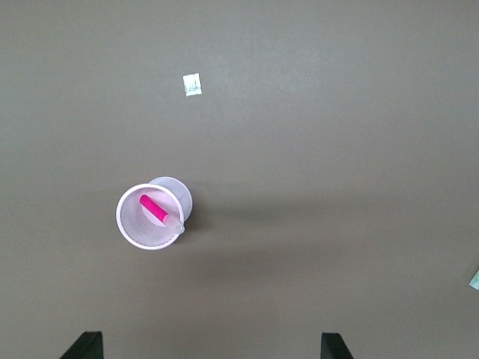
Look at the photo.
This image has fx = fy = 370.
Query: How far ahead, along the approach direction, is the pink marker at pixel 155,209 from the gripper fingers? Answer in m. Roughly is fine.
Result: Still 0.38 m.
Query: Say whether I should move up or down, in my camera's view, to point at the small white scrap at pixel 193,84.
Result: Up, toward the small white scrap at pixel 193,84.
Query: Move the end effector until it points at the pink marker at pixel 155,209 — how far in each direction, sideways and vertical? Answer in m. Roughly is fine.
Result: Shift it 0.11 m to the left and 0.02 m up.
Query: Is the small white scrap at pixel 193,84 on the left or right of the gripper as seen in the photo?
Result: The small white scrap at pixel 193,84? left.
